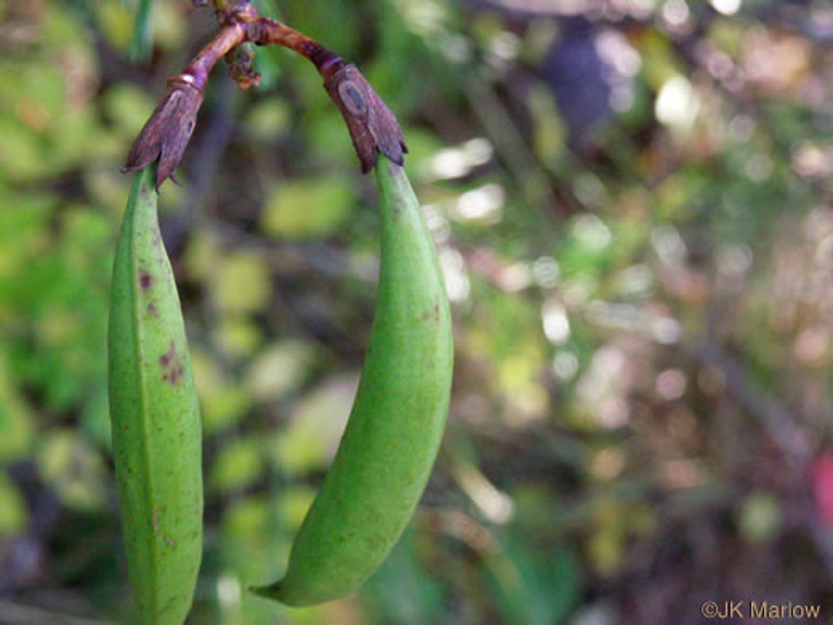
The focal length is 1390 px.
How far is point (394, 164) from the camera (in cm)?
26.6
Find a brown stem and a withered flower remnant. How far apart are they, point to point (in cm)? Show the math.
Brown stem: at (295, 44), depth: about 27.3 cm
Withered flower remnant: at (167, 130), depth: about 25.9 cm
Difference across the image: about 2.9 cm
Depth difference = 27.3 - 25.9 = 1.4 cm
Straight-line distance = sqrt(difference across the image^2 + depth difference^2) = sqrt(2.9^2 + 1.4^2) = 3.2 cm
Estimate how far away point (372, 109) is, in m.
0.27
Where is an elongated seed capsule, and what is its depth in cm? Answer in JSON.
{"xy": [383, 414], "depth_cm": 26.7}
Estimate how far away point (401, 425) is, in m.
0.27
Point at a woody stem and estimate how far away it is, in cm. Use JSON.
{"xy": [213, 53], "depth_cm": 26.7}
